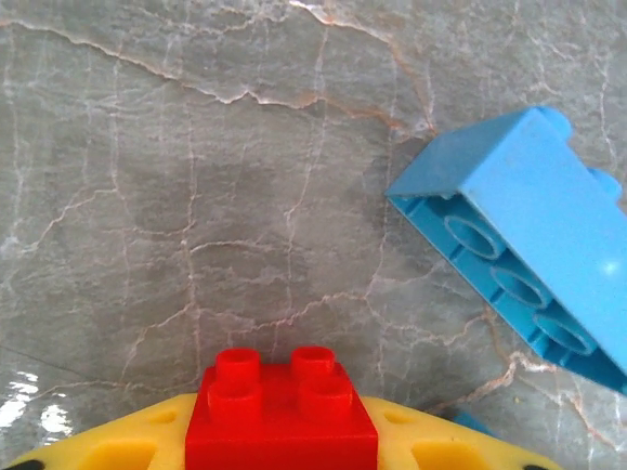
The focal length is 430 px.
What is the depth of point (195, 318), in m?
0.096
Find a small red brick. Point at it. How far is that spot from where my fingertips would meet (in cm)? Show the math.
Where the fingertips would meet: at (280, 418), depth: about 9.4 cm
Small red brick: at (281, 439), depth: about 6.6 cm
Forward = object depth - fingertip depth = 6.6 - 9.4 = -2.8 cm
Right of the fingertips: about 0.0 cm
Down from the fingertips: about -0.7 cm
Distance = sqrt(forward^2 + right^2 + down^2) = sqrt((-2.8)^2 + 0.0^2 + (-0.7)^2) = 2.9 cm
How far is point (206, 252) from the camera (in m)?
0.095
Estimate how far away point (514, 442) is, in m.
0.114
